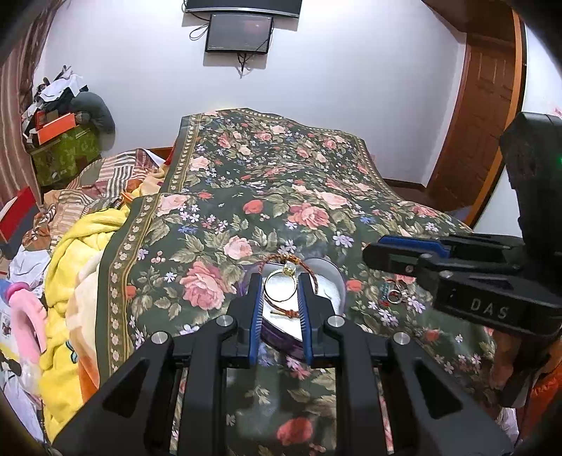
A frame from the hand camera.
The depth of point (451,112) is 57.0 in.
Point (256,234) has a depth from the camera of 10.6 in.
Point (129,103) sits 40.9 in from the camera.
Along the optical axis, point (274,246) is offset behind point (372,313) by 2.0 in.
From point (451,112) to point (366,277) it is 92.4 in.
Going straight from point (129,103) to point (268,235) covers 61.5 in.
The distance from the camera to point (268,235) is 10.6 in.
